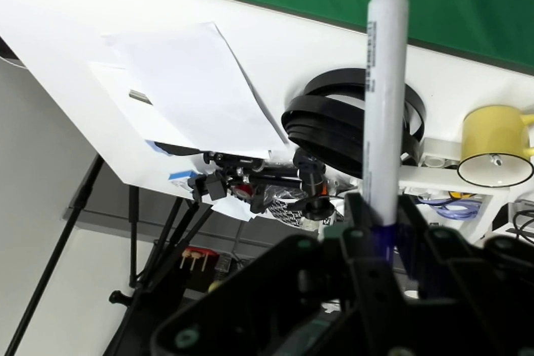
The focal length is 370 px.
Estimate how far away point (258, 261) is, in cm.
11.0
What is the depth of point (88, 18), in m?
0.530
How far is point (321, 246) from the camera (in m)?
0.120
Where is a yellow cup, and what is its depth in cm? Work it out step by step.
Location: (503, 160)
Opposite edges: (502, 186), (511, 107)
Size in pixels = sqrt((511 - 502)^2 + (186 - 107)^2) = 80 px
True size ≈ 11.1 cm
Distance = focal length * true size / size in pixels = 370 * 11.1 / 80 = 51.3 cm
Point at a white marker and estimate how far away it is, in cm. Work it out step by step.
Location: (389, 41)
Opposite edges: (365, 108), (403, 109)
Size in pixels = sqrt((403 - 365)^2 + (109 - 108)^2) = 38 px
True size ≈ 1.4 cm
Distance = focal length * true size / size in pixels = 370 * 1.4 / 38 = 13.6 cm
